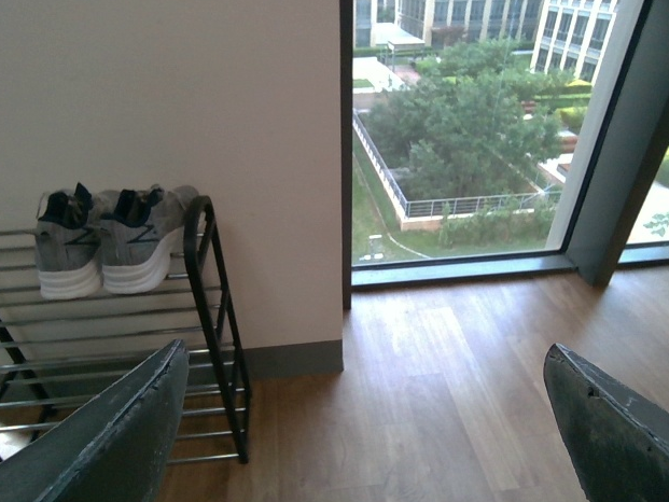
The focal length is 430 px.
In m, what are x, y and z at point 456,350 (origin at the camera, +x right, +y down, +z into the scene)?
(0.323, 0.265, 1.135)

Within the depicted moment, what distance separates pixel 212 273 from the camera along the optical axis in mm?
750

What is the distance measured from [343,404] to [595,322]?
2.608ft

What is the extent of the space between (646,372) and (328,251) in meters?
0.930

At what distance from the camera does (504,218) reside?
1.306 m

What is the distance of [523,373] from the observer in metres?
1.075

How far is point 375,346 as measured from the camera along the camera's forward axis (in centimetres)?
113.8

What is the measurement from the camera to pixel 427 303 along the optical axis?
1.289m

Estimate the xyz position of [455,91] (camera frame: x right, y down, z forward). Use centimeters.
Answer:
(29.6, -39.3, 105.8)

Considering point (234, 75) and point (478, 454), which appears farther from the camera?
point (478, 454)

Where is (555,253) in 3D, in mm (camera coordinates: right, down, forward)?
(735, 9, 1424)

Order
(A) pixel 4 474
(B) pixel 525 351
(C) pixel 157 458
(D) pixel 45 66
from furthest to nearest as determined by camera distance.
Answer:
(B) pixel 525 351, (D) pixel 45 66, (C) pixel 157 458, (A) pixel 4 474

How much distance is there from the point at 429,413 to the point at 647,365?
622mm

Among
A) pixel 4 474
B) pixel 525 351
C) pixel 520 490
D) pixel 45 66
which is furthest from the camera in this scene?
pixel 525 351

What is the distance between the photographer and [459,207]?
1.261 metres

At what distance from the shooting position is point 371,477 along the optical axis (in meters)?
0.844

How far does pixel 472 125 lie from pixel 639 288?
81.5 centimetres

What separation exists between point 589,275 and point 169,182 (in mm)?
1258

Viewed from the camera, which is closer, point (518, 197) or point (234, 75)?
point (234, 75)

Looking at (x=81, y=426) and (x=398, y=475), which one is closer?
(x=81, y=426)

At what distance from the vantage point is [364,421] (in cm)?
94.6

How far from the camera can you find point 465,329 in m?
1.203

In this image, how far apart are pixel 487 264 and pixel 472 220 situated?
0.183 metres
